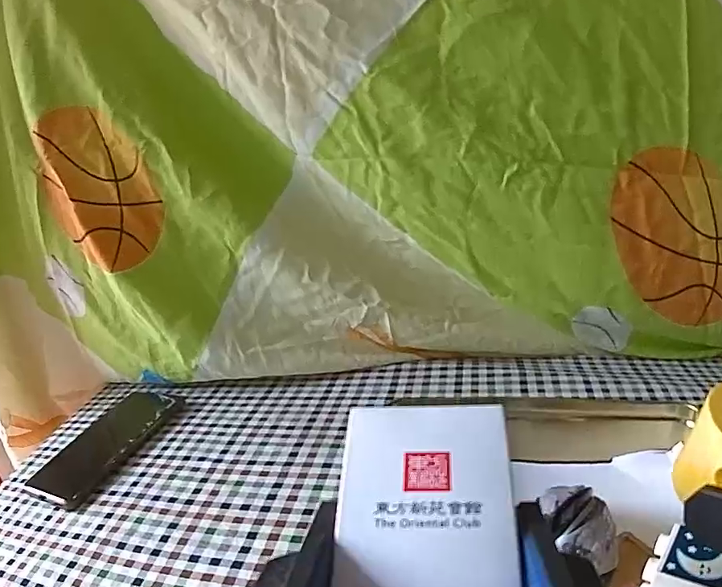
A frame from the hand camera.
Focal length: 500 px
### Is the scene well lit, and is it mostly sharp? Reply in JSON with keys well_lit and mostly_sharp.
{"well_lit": true, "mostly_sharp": true}

### distance the white moon block at (695,578) and the white box at (425,526)
Use m. Reply in plain English.
Roughly 0.12 m.

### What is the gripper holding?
It is holding a white box with a red square emblem.

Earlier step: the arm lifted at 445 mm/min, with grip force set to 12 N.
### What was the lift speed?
445 mm/min

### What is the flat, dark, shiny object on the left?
A mobile phone

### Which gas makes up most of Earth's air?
Nitrogen

